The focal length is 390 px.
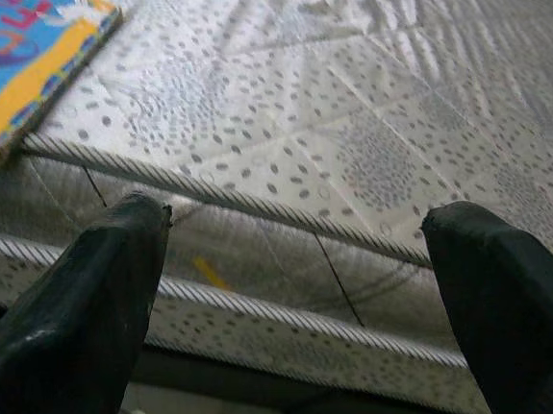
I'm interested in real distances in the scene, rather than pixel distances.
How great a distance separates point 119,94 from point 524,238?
254 mm

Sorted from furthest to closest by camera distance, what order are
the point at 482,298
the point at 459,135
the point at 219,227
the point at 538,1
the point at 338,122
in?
the point at 538,1
the point at 459,135
the point at 338,122
the point at 219,227
the point at 482,298

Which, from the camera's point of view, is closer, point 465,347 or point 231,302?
point 465,347

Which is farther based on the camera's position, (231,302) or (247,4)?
(247,4)

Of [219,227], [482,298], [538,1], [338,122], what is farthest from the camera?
[538,1]

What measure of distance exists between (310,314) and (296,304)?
14 millimetres

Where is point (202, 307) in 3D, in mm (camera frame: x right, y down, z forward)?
(-52, 70, 274)

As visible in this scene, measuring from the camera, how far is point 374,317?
26.9 centimetres

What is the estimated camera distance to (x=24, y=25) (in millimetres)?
259

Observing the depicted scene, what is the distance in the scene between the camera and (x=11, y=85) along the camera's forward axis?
223 mm

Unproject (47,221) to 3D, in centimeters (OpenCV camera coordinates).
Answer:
(-13.5, 0.8, 22.8)

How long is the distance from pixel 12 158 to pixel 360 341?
244mm

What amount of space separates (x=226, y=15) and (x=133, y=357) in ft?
1.154

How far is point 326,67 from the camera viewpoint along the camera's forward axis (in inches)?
14.18

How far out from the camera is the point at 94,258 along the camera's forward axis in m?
0.065

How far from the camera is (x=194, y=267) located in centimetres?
24.8

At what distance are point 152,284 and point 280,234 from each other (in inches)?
6.10

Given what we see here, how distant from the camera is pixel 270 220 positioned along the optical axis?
0.787 feet

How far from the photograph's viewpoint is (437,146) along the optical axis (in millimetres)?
339

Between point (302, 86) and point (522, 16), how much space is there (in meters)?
0.555

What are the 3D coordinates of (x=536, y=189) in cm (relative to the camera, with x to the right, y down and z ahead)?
(22.9, -1.5, 35.0)

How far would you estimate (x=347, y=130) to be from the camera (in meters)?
0.313

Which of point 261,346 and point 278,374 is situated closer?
point 261,346
